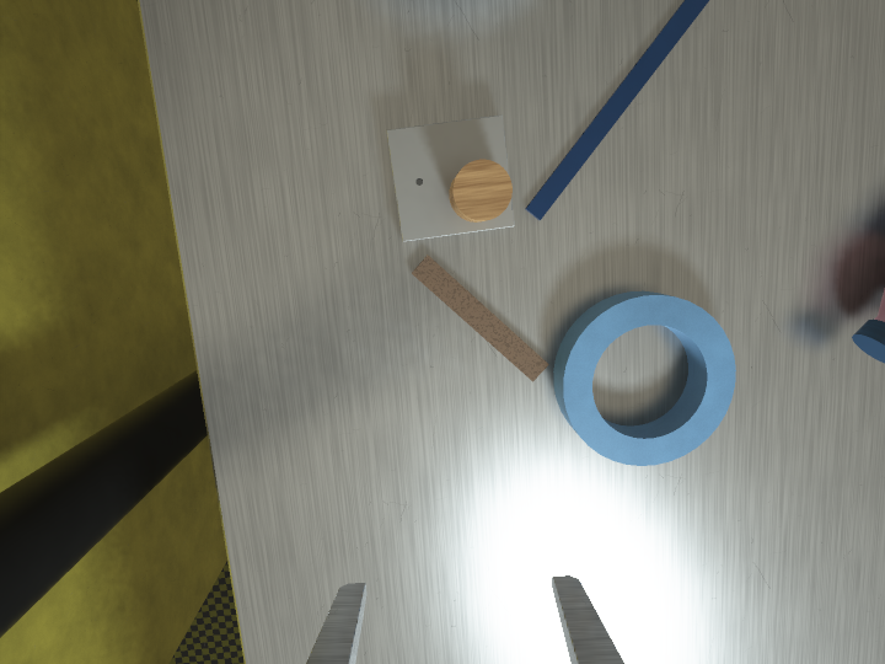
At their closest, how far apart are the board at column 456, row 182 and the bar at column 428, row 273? 1.0 cm.
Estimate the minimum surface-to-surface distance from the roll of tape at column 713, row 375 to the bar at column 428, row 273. 0.5 cm.
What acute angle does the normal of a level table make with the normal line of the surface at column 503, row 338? 0 deg.
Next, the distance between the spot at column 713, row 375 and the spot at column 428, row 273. 19.6 cm.
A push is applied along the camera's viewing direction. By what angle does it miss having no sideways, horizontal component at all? 11 deg.
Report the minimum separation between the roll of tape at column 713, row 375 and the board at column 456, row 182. 7.6 cm.
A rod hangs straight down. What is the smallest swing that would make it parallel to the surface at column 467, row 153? 90 deg.
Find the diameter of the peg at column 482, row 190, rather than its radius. 3.3 cm.
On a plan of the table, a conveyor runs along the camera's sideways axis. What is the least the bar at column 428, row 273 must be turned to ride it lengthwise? 42 deg.
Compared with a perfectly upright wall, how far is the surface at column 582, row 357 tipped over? 90 deg.
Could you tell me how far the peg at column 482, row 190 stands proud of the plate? 3.2 cm.
